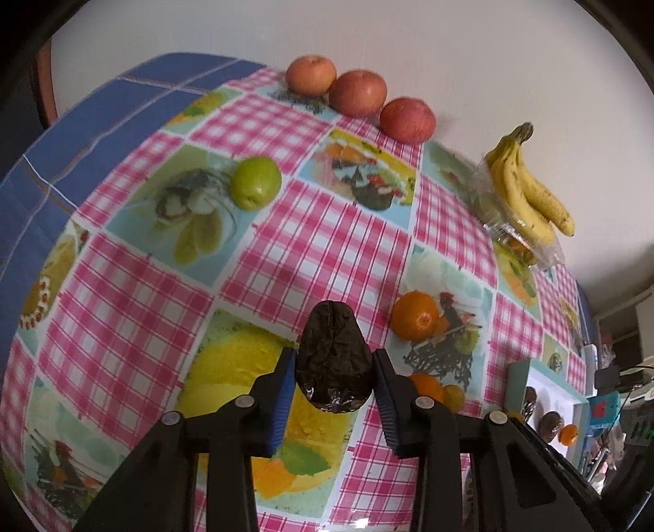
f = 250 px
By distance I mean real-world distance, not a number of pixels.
From the point at (182,125) to the point at (541,217) it is 48.9cm.
Between the point at (386,369) and the point at (246,273), the lens is nearest to the point at (386,369).
Seen from the camera, the point at (541,217) lies at a depth of 26.7cm.
The point at (171,406) lies at roughly 12.0cm from the camera.
